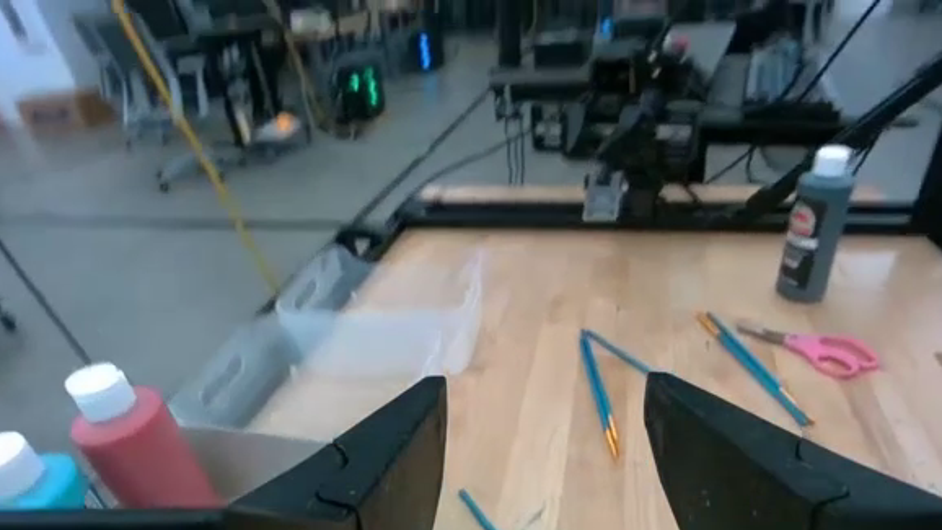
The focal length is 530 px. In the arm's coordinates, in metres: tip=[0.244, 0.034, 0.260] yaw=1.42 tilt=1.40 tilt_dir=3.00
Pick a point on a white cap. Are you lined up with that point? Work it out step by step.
White cap: pixel (100, 388)
Where the gripper would land if lowered vertically: below the image
Error right in the image ~ -0.247 m
Error up in the image ~ 0.149 m
Image right, in the arm's axes = (cos(yaw), sin(yaw)) = (cos(1.42), sin(1.42)) = (0.150, 0.989)
Image up, in the arm's axes = (-sin(yaw), cos(yaw)) = (-0.989, 0.150)
Move = error right * image right + error up * image up = -0.247 * (0.150, 0.989) + 0.149 * (-0.989, 0.150) = (-0.184, -0.222) m
Target = tip + move = (0.244, 0.034) + (-0.184, -0.222) = (0.060, -0.188) m
Length of the move = sqrt((-0.184)**2 + (-0.222)**2) = 0.288 m
Lined up (within 0.02 m)? 0.288 >= 0.02, so no
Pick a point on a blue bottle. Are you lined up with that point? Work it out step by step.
Blue bottle: pixel (20, 480)
Where the gripper would land if lowered vertically: below the image
Error right in the image ~ -0.263 m
Error up in the image ~ 0.098 m
Image right, in the arm's axes = (cos(yaw), sin(yaw)) = (cos(1.42), sin(1.42)) = (0.150, 0.989)
Image up, in the arm's axes = (-sin(yaw), cos(yaw)) = (-0.989, 0.150)
Move = error right * image right + error up * image up = -0.263 * (0.150, 0.989) + 0.098 * (-0.989, 0.150) = (-0.136, -0.245) m
Target = tip + move = (0.244, 0.034) + (-0.136, -0.245) = (0.108, -0.211) m
Length of the move = sqrt((-0.136)**2 + (-0.245)**2) = 0.280 m
Lined up (within 0.02 m)? 0.280 >= 0.02, so no
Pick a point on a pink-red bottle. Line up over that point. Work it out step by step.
Pink-red bottle: pixel (127, 437)
Where the gripper would land if lowered vertically: below the image
Error right in the image ~ -0.240 m
Error up in the image ~ 0.141 m
Image right, in the arm's axes = (cos(yaw), sin(yaw)) = (cos(1.42), sin(1.42)) = (0.150, 0.989)
Image up, in the arm's axes = (-sin(yaw), cos(yaw)) = (-0.989, 0.150)
Move = error right * image right + error up * image up = -0.240 * (0.150, 0.989) + 0.141 * (-0.989, 0.150) = (-0.175, -0.216) m
Target = tip + move = (0.244, 0.034) + (-0.175, -0.216) = (0.069, -0.182) m
Length of the move = sqrt((-0.175)**2 + (-0.216)**2) = 0.278 m
Lined up before moving (within 0.02 m)? 0.278 >= 0.02, so no
